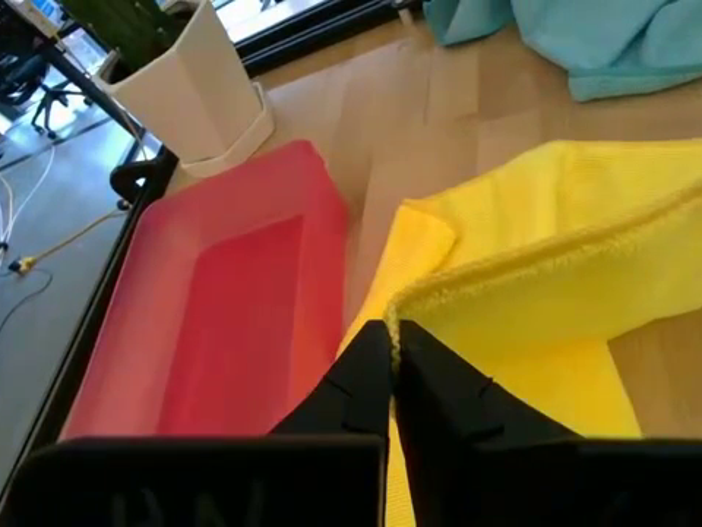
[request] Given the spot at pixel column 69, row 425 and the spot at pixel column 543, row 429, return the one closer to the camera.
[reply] the spot at pixel column 543, row 429
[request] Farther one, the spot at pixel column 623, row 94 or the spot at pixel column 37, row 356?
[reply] the spot at pixel column 37, row 356
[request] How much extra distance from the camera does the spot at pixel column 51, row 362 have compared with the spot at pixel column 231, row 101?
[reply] about 1.596 meters
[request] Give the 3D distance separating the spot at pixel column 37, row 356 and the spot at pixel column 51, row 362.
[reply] about 0.143 meters
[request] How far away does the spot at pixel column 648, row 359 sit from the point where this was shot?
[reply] about 0.238 meters
